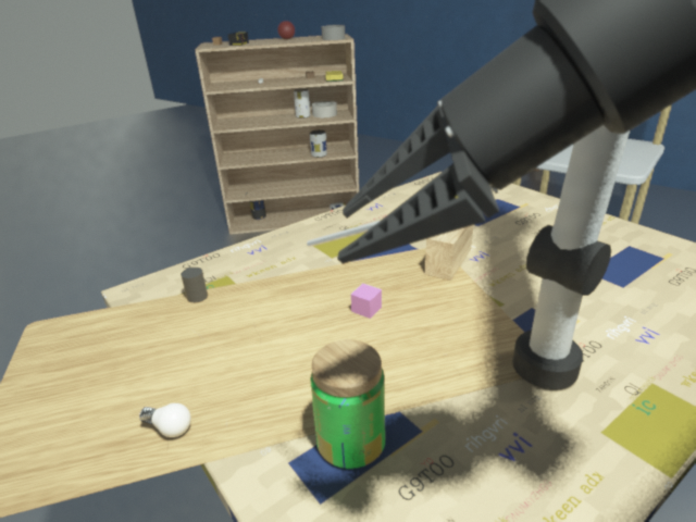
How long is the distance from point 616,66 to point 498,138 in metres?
0.05

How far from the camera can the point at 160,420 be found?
0.52m

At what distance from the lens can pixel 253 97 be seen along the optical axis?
2.27 meters

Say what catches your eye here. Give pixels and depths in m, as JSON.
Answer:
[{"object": "cube", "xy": [365, 300], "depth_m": 0.683}, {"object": "block", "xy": [447, 252], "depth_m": 0.749}, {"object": "cylinder", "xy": [194, 284], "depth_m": 0.732}]

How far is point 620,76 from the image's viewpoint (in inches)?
7.28

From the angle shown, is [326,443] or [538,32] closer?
[538,32]

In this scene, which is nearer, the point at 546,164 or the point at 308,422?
the point at 308,422

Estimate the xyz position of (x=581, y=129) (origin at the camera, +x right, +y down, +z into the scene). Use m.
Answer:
(0.099, -0.055, 0.208)

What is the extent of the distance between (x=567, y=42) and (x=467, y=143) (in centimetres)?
5.2

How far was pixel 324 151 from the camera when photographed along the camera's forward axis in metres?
2.26

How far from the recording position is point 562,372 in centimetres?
54.8

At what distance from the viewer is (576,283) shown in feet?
1.60

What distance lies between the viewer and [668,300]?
703mm

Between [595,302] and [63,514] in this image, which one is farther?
[63,514]

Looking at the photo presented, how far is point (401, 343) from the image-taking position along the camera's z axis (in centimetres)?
64.8

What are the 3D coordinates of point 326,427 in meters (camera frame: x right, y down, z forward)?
(-0.020, 0.157, 0.462)

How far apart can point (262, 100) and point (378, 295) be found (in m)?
1.83
